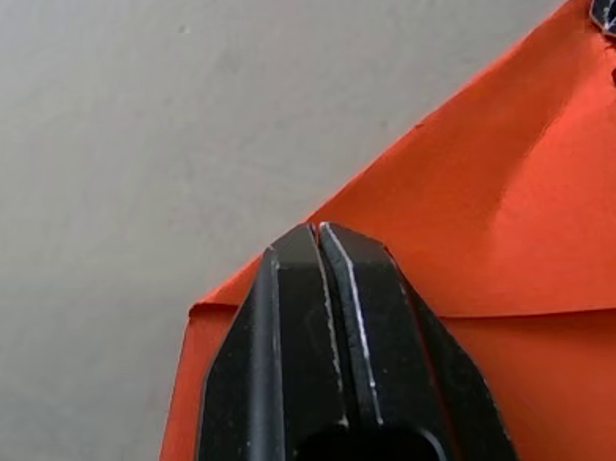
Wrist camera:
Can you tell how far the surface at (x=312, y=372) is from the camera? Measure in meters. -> 0.06m
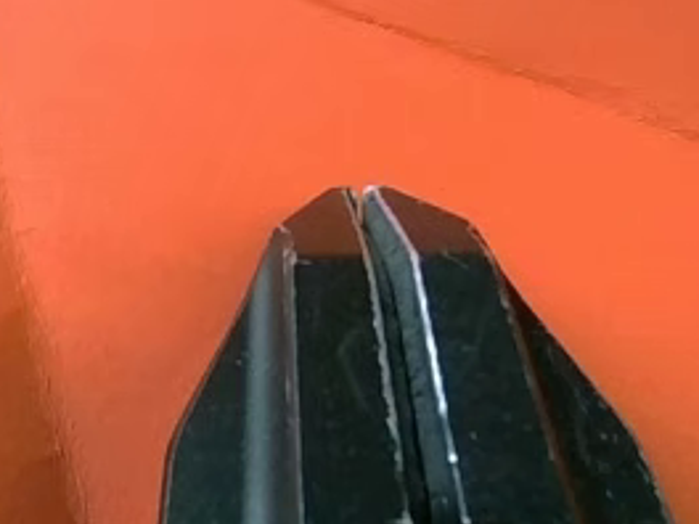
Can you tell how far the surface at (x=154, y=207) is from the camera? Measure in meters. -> 0.10m
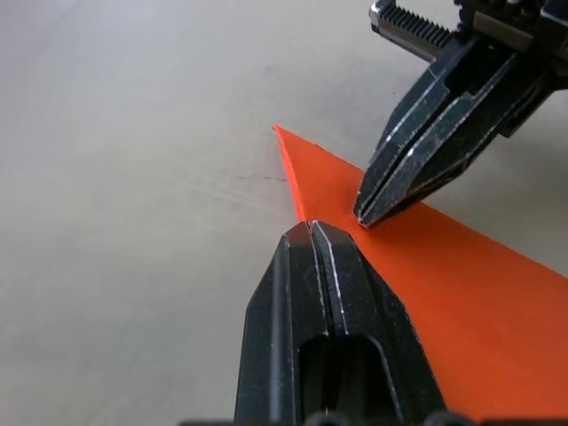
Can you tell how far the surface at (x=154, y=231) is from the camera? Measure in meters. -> 0.14m
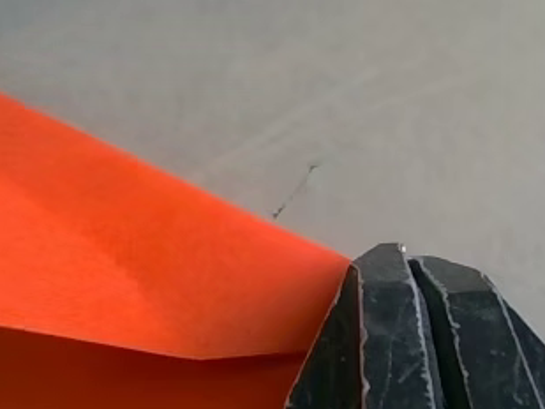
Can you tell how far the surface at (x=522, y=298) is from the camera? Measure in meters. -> 0.10m
